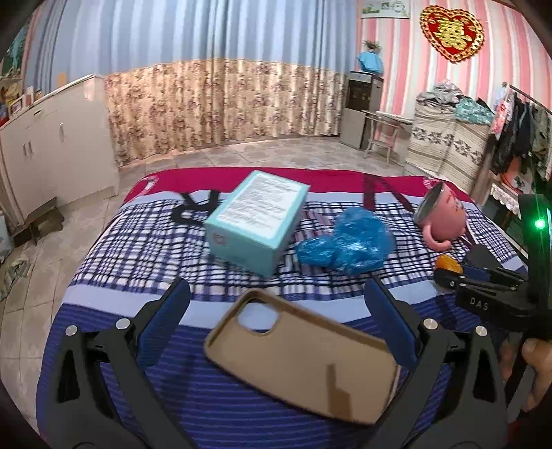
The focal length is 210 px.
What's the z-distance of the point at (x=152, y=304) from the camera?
About 7.5 cm.
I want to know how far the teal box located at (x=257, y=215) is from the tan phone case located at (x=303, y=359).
About 12.9 cm.
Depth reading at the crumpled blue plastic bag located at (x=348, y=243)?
About 18.1 cm.
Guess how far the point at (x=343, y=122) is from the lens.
About 252.2 cm.
